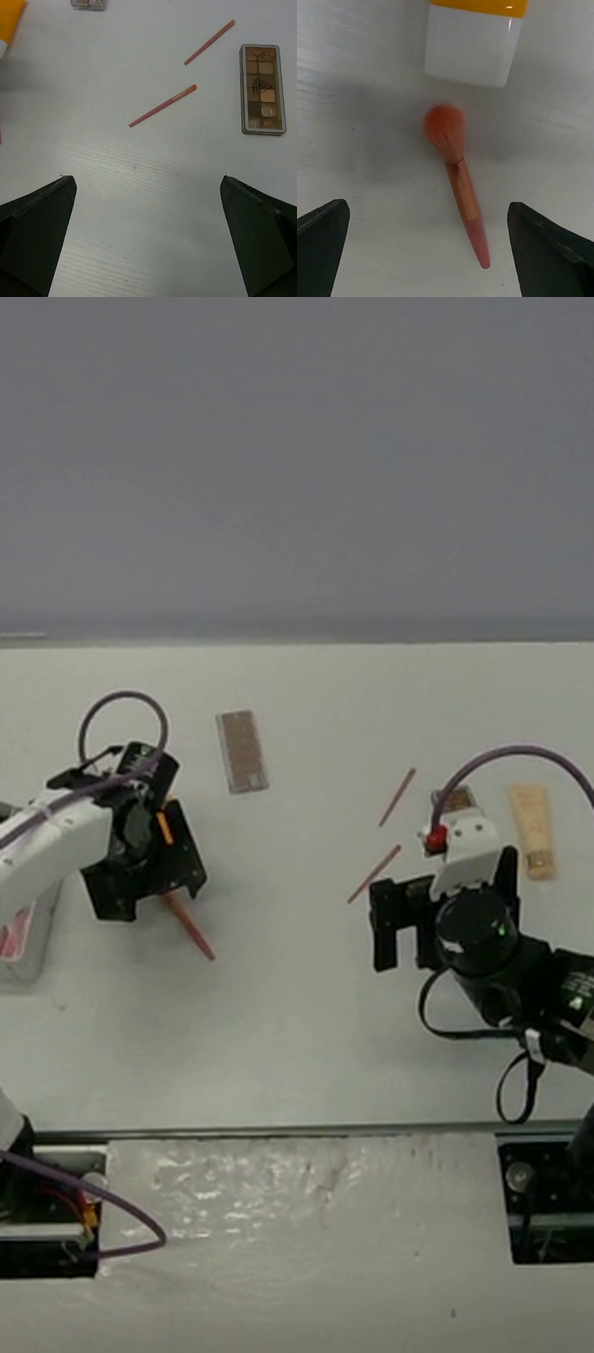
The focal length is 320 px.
**Question:** Check whether the end effector's approach axis comes within 0.3 inches of the pink brush at 459,185.
**Answer:** no

**Question:** If we only count the gripper's forward direction, how far is the orange tube at 476,24 from the fingertips? Tell me briefly.
**Answer:** 1.2 inches forward.

**Question:** What lateral offset separates the orange tube at 476,24 from the gripper's fingertips? Tell me briefly.
**Answer:** Estimate: 0.7 inches to the right.

**Question:** Give me the range from the camera to the pink brush at 459,185. Tell me briefly.
**Answer:** Somewhere near 6.7 inches.

